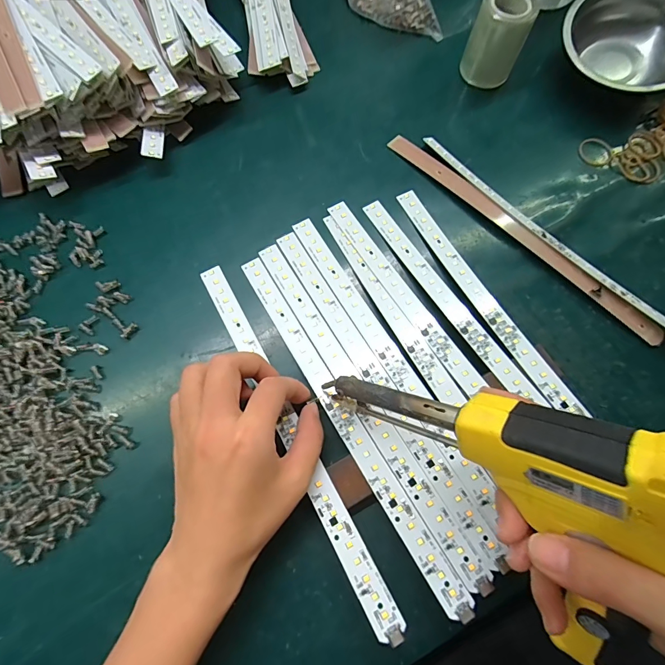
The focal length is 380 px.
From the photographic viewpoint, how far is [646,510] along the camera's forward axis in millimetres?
134

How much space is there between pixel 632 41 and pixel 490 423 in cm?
47.8

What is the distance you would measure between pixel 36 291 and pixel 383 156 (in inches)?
12.93

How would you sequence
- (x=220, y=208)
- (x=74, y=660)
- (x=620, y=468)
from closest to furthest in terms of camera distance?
(x=620, y=468) → (x=74, y=660) → (x=220, y=208)

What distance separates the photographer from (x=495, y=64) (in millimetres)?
375

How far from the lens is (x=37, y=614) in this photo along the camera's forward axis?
0.810 feet

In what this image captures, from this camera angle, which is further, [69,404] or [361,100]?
[361,100]

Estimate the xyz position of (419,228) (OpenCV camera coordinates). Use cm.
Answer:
(7.8, -9.3, 33.5)

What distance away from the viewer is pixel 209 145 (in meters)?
0.357

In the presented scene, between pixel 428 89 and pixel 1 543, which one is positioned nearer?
pixel 1 543

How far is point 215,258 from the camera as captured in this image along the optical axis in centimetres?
32.5

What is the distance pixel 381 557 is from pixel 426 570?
40 millimetres

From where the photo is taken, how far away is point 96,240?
0.328 metres

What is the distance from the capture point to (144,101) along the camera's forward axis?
32.8cm

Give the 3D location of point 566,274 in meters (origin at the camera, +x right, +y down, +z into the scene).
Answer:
(0.196, -0.049, 0.318)

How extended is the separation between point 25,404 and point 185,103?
28.3 centimetres

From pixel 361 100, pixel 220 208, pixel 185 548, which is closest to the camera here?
pixel 185 548

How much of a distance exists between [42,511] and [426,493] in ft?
0.856

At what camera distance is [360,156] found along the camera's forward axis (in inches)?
14.15

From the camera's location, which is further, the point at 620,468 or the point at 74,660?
the point at 74,660

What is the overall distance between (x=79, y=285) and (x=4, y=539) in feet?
0.614

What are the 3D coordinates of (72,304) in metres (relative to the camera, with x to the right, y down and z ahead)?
(-0.214, -0.024, 0.309)

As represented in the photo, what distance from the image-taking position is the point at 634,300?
306 mm
